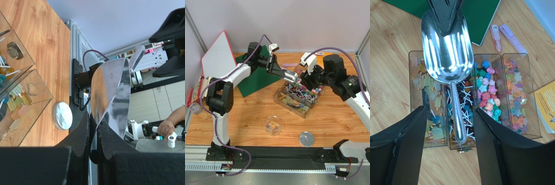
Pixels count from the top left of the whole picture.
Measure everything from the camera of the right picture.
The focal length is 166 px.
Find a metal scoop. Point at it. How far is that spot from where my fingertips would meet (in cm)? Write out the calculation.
Where the fingertips would meet: at (449, 111), depth: about 14.9 cm
Metal scoop: at (446, 50), depth: about 20.5 cm
Ahead = object depth - fingertip depth = 20.5 - 14.9 = 5.6 cm
Right of the fingertips: about -0.4 cm
Down from the fingertips: about -6.9 cm
Total distance = sqrt(ahead^2 + right^2 + down^2) = sqrt(5.6^2 + (-0.4)^2 + (-6.9)^2) = 8.9 cm
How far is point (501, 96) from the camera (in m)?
0.452
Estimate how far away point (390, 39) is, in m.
0.451
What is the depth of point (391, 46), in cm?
44.9
